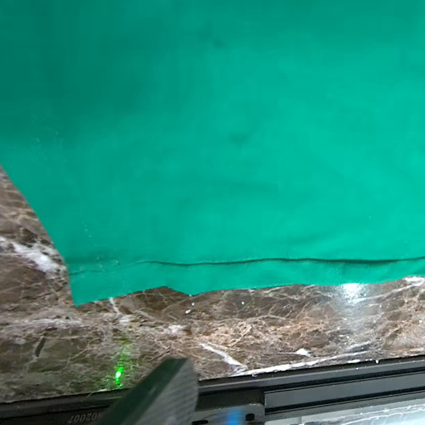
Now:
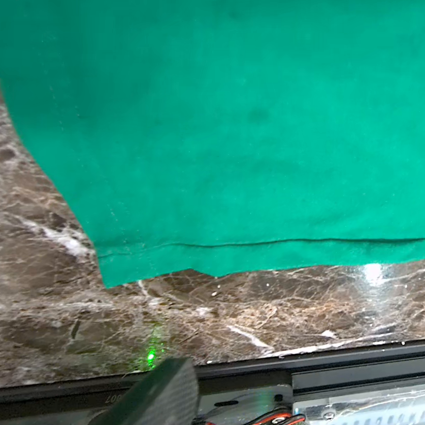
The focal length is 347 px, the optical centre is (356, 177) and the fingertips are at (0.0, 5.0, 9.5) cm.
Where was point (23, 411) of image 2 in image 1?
out of view
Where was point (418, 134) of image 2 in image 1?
[394, 161]
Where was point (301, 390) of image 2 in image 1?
[274, 408]
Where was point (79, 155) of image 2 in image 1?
[55, 172]
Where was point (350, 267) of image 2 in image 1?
[326, 287]
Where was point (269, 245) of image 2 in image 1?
[245, 264]
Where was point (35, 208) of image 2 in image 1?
[5, 223]
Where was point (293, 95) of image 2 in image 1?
[274, 121]
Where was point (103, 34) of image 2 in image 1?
[87, 55]
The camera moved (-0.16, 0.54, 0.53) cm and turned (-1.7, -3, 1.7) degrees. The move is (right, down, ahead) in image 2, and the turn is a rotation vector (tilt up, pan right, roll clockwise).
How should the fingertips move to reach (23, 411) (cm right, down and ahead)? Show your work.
Match in image 1: out of view, so can't triangulate
Depth by eye ≈ 20.8 cm
Right of the camera ≈ -20.1 cm
Down from the camera ≈ 13.2 cm
Offset = (right, down, depth) - fingertips = (-20.1, 13.2, 20.8) - (0.0, 5.0, 9.5) = (-20.1, 8.2, 11.3) cm
Is that point where the fingertips would close? no
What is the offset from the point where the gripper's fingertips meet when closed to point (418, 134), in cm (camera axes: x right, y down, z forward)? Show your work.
Match in image 1: (394, 161)
Lens distortion: small, but non-square pixels can throw off triangulation
Depth by eye ≈ 15.8 cm
Right of the camera = (x - centre x) * depth / focal length = (418 - 356) * 15.8 / 347 = 2.8 cm
Down from the camera = (y - centre y) * depth / focal length = (134 - 177) * 15.8 / 347 = -2.0 cm
Offset = (right, down, depth) - fingertips = (2.8, -2.0, 15.8) - (0.0, 5.0, 9.5) = (2.8, -7.0, 6.3) cm
Is that point where the fingertips would close? no
